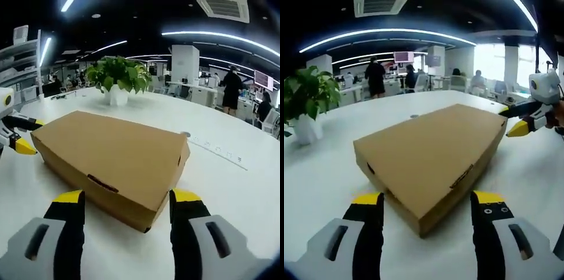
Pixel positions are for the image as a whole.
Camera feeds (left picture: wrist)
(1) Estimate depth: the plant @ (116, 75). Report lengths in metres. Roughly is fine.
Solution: roughly 0.55 metres
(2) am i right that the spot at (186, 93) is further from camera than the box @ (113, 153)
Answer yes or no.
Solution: yes
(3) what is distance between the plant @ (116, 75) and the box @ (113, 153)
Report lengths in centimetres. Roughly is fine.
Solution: roughly 53 centimetres
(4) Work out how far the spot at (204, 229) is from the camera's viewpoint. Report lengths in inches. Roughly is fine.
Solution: roughly 2 inches
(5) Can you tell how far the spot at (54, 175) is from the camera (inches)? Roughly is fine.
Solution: roughly 9 inches
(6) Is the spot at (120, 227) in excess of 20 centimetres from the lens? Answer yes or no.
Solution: no
